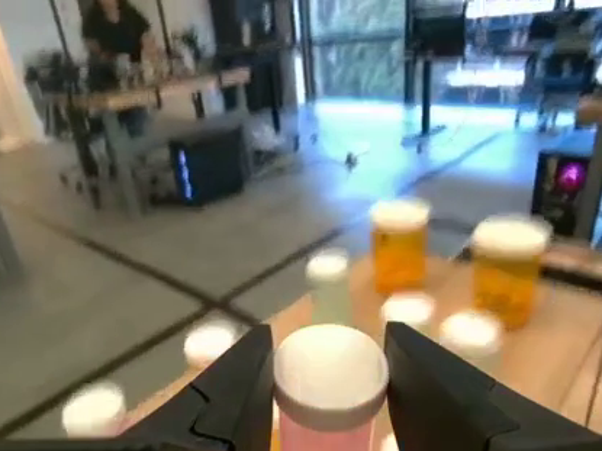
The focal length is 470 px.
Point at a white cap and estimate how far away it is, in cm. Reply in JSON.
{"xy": [95, 406], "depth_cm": 21.1}
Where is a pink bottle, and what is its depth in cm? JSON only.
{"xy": [330, 361], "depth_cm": 10.1}
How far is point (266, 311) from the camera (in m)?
2.108
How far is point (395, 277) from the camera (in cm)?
37.4
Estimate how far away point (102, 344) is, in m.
2.012
